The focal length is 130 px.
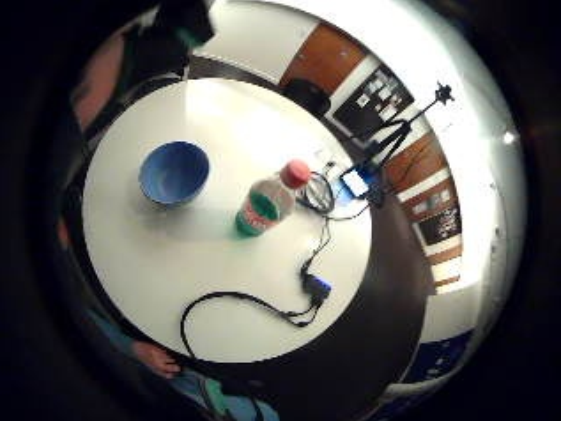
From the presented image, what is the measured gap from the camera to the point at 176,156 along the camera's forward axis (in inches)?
9.42

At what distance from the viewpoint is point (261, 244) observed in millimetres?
309

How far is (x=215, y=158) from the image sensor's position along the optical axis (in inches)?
12.79

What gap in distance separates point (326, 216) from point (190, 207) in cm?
39.6

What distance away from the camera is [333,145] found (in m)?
0.727

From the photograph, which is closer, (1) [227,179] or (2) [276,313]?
(2) [276,313]

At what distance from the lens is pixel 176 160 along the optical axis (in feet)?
0.796

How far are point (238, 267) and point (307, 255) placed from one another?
0.620 feet

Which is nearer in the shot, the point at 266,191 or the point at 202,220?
the point at 266,191

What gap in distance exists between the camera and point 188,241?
232 mm

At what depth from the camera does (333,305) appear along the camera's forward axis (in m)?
0.334

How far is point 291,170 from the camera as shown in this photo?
0.539 feet

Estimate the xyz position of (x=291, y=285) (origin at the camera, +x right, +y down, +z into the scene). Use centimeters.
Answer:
(2.5, 18.7, 30.6)

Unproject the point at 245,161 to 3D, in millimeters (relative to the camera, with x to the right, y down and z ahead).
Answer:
(-104, -141, 367)

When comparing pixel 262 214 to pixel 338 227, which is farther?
pixel 338 227

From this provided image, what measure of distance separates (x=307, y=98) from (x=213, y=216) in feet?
4.494

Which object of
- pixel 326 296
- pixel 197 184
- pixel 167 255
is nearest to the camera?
pixel 167 255

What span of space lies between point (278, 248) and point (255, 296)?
0.411 feet

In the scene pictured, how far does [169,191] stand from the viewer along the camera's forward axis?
23.7 cm

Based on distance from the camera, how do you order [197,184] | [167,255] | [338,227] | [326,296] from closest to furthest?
[167,255] → [197,184] → [326,296] → [338,227]

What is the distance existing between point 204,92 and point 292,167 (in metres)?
0.590

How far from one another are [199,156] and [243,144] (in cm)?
17.7

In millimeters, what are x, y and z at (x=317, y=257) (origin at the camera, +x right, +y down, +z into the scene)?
(108, 139, 373)
